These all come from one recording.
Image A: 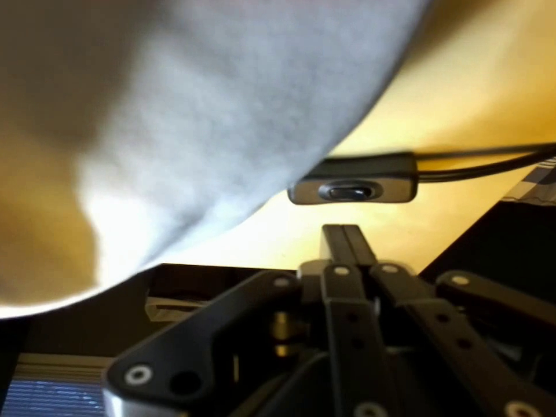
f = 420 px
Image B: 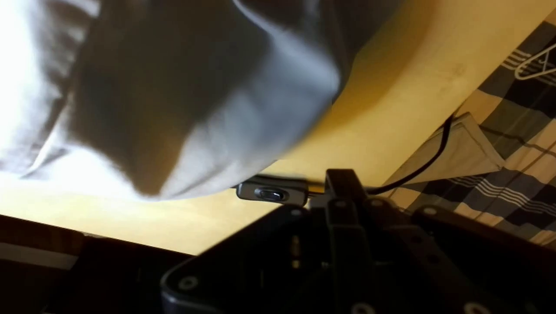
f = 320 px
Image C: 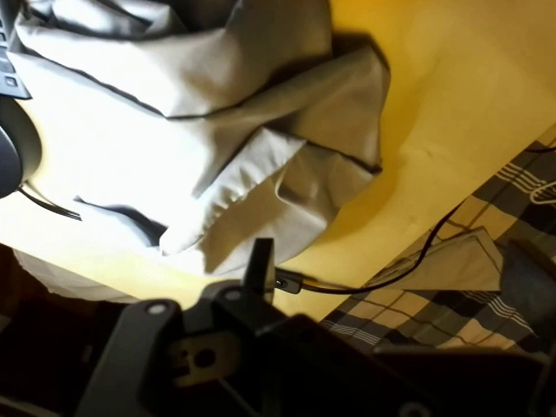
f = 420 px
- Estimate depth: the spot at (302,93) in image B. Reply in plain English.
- The spot at (302,93) in image B sits about 157 mm away.
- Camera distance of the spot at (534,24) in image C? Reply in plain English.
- 288 mm from the camera.
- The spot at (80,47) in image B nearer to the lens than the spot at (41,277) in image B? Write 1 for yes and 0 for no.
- 1
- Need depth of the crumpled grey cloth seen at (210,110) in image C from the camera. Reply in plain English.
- Roughly 262 mm.
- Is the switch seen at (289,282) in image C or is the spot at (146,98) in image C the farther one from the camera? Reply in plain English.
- The switch seen at (289,282) in image C sits farther back.
